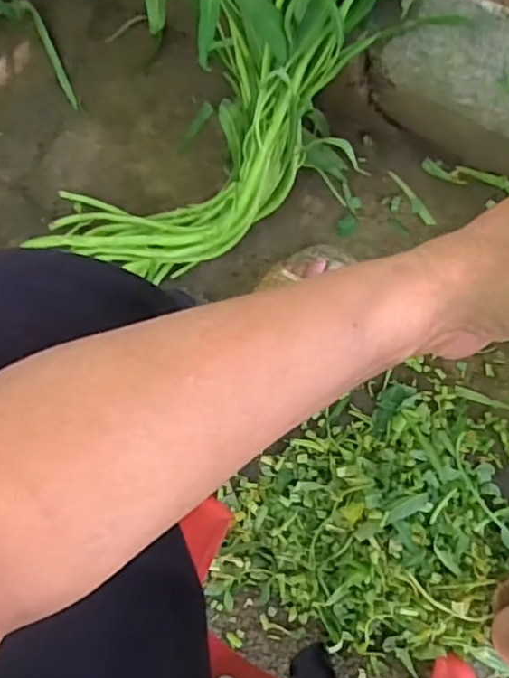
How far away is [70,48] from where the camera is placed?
82.0 cm

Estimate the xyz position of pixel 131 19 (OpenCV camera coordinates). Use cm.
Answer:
(-14.6, -38.3, 79.4)

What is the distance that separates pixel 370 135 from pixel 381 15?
13.9 cm

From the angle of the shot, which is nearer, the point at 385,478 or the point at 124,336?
the point at 124,336

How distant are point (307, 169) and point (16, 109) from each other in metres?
0.402

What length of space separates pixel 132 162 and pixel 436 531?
0.559m

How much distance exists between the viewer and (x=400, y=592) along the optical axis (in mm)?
643

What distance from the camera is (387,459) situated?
669 millimetres

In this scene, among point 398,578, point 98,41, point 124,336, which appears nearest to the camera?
point 124,336

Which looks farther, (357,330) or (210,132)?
(210,132)

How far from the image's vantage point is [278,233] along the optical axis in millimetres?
727

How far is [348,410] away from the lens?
2.277 ft

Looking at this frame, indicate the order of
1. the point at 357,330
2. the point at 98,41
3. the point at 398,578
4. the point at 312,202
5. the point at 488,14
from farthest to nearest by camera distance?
the point at 98,41
the point at 312,202
the point at 398,578
the point at 488,14
the point at 357,330

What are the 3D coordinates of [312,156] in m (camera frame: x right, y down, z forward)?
(0.066, -0.201, 0.705)

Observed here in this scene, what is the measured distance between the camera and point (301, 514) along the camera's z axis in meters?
0.690

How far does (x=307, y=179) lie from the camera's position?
70.5cm

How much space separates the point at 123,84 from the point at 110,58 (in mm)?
37

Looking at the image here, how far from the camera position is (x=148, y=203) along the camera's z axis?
778 mm

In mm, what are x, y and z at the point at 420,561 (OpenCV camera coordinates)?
(178, 238, 641)

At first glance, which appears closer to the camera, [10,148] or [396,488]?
[396,488]

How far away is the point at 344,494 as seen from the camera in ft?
2.217

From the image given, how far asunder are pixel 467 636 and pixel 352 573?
14.4cm

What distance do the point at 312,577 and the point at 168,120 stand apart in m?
0.556
